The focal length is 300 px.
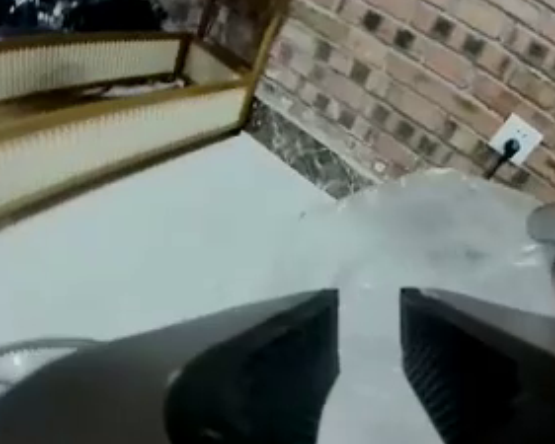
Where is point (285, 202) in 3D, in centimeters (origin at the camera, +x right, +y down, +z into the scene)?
(1.8, -4.7, 73.0)

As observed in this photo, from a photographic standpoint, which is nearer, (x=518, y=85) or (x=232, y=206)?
(x=518, y=85)

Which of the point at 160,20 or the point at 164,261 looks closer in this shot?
the point at 164,261

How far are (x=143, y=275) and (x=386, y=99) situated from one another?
588mm

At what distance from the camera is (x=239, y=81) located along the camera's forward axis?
0.671 metres

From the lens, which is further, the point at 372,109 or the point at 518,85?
the point at 372,109

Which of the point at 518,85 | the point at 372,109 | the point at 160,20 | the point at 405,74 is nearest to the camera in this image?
the point at 518,85

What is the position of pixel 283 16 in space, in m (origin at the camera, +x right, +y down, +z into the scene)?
(-0.012, -0.504, 0.640)

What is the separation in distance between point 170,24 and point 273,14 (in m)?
0.489

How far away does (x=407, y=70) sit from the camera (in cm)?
53.3

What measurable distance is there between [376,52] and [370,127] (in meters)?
0.178

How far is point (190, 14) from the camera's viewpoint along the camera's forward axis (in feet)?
2.683

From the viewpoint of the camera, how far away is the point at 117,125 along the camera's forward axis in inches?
19.57

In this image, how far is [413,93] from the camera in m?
0.551

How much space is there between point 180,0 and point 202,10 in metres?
0.121

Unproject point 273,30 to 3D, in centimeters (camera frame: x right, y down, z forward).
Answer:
(-3.2, -45.0, 63.0)

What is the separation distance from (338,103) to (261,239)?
1.197 feet

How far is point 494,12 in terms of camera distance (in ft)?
1.216

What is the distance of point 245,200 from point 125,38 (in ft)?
1.628

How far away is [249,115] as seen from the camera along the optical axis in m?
0.829

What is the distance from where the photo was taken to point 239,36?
74.6 cm

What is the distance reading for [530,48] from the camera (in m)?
0.364

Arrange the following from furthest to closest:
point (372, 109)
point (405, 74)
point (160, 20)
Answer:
point (160, 20)
point (372, 109)
point (405, 74)
